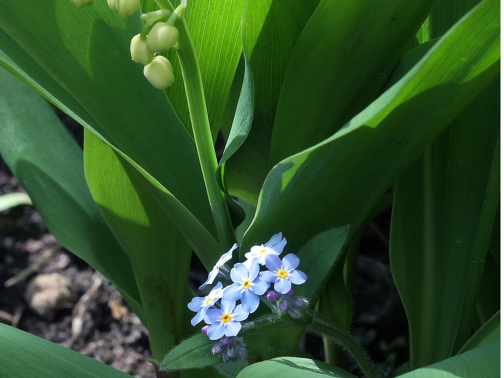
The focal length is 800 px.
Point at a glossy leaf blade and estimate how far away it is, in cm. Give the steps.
Location: (381, 137)
Opposite edges: (243, 250), (499, 22)
Span in the image = sqrt((499 - 243)^2 + (250 - 22)^2) = 343 px
Real span: about 7.1 cm
Distance = focal length * real span / span in the image = 800 * 7.1 / 343 = 16.6 cm
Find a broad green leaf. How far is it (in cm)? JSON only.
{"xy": [450, 193], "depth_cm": 20.2}
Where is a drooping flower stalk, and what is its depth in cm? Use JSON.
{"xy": [141, 42], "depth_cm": 16.3}
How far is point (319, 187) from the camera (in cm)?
17.3
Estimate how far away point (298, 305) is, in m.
0.170
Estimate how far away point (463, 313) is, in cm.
19.9
